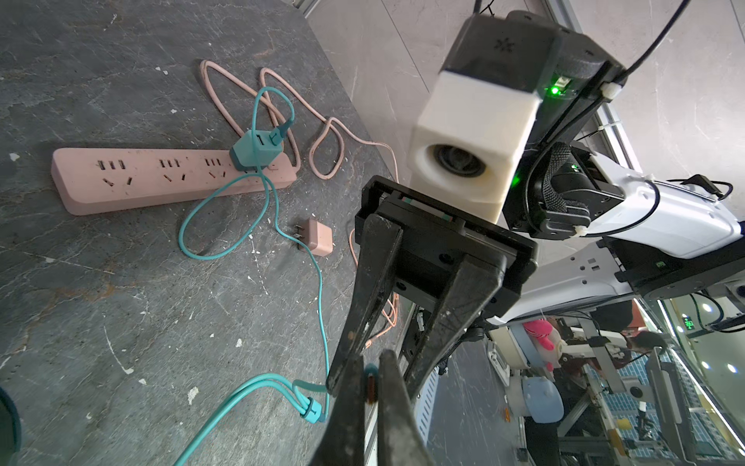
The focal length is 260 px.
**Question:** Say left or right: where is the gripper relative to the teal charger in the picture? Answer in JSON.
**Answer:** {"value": "right"}

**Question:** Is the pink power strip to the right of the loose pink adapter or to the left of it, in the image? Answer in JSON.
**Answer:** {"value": "left"}

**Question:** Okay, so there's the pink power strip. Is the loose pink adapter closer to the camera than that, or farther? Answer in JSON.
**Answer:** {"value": "farther"}

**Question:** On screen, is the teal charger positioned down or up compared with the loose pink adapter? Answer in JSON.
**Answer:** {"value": "up"}

